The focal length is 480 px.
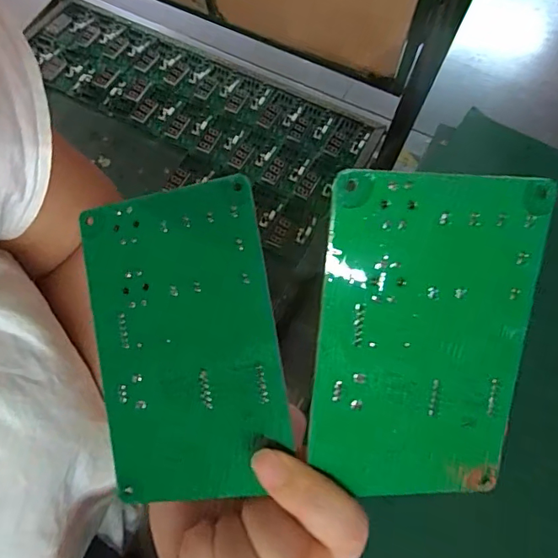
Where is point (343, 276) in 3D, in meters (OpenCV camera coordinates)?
(0.022, -0.001, 0.163)

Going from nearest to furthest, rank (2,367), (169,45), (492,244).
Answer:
(492,244)
(2,367)
(169,45)

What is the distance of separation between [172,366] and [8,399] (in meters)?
0.079

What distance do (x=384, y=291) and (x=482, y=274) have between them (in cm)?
3.5

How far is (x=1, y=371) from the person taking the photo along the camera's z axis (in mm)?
208

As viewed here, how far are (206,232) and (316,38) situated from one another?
81.1 cm

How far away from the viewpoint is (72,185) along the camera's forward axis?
316mm

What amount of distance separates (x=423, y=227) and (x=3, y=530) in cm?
22.2

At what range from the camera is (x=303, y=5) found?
82.1 cm

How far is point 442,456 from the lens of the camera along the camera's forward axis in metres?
0.186

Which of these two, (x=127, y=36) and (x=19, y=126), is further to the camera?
(x=127, y=36)

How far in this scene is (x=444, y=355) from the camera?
6.94 inches

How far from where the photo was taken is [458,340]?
0.175 m

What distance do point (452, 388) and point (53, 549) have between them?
0.217 meters

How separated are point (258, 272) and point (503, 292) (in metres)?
0.087

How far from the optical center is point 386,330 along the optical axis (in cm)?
16.9

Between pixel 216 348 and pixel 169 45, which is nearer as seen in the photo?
pixel 216 348

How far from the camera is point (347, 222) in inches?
6.07

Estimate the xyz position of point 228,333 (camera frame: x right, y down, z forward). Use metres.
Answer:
(-0.020, 0.021, 0.186)

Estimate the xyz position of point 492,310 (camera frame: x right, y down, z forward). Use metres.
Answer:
(0.075, 0.011, 0.173)

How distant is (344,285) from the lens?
0.164m

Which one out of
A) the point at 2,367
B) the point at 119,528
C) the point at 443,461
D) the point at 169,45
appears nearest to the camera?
the point at 443,461

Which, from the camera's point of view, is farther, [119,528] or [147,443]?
[119,528]
